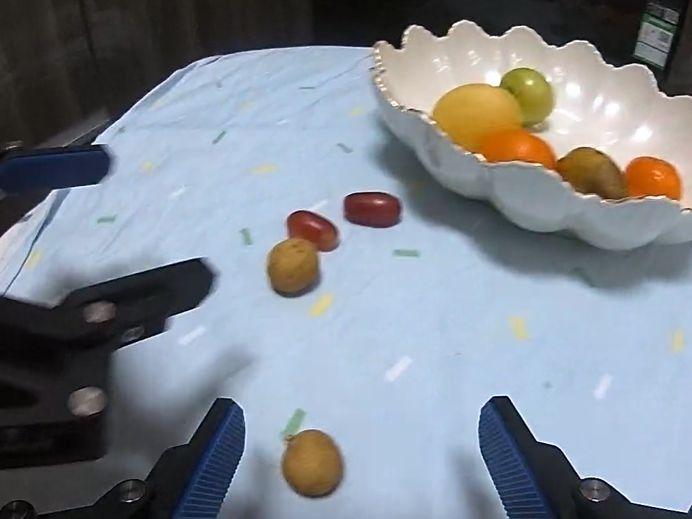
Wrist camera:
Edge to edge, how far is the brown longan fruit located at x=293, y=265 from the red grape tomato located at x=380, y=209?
45mm
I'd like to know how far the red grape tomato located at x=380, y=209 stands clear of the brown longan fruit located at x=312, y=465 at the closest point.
131mm
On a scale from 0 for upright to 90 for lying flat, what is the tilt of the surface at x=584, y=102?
48°
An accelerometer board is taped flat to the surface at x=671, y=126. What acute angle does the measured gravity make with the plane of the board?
35°
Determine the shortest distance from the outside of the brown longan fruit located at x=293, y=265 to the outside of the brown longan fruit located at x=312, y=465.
75mm
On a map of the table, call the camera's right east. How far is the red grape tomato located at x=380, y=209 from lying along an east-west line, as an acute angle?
6°
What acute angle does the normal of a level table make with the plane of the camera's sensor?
44°
